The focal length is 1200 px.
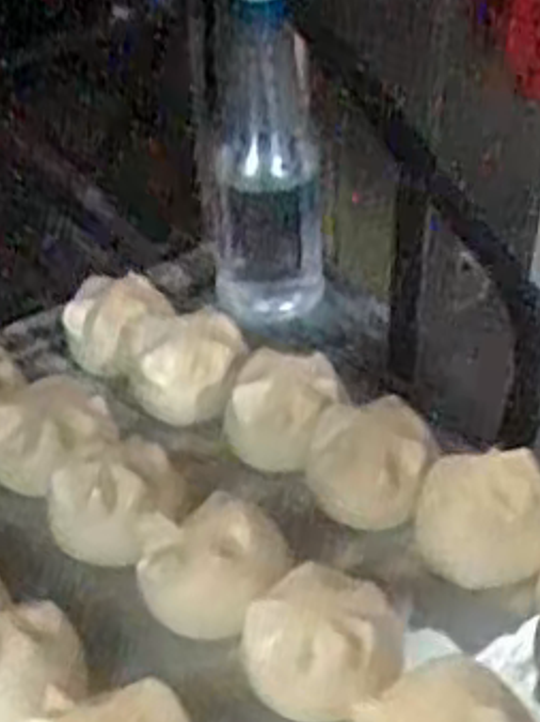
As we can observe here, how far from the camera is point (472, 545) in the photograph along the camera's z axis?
20.30 inches

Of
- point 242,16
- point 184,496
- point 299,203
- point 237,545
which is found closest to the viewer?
point 237,545

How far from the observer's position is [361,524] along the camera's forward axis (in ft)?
1.87

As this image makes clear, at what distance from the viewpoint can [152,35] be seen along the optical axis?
0.76 metres

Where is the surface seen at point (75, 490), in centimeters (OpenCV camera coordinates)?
(-9.1, 6.1, 56.5)

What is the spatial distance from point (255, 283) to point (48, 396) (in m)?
0.20

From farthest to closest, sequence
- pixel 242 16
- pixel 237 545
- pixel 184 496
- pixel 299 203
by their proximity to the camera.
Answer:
pixel 299 203 → pixel 242 16 → pixel 184 496 → pixel 237 545

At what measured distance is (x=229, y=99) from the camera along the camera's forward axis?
752mm

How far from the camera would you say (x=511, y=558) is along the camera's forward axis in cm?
51.3

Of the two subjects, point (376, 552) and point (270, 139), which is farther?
point (270, 139)

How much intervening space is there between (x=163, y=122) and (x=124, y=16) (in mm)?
71

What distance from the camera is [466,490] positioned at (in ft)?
1.71

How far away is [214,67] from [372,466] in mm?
301

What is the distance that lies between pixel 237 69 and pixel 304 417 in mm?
229

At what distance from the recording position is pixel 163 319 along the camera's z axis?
27.78 inches

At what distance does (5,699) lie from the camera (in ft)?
1.54

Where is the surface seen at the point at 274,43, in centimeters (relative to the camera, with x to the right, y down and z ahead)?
(0.3, -17.7, 70.9)

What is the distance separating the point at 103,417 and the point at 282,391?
9.7 cm

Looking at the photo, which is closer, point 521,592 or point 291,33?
point 521,592

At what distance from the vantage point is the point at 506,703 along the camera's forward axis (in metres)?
0.42

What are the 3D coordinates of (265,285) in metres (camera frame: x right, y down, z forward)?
(-0.002, -0.049, 0.805)

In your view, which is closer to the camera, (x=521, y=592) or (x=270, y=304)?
(x=521, y=592)

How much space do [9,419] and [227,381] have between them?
126 millimetres
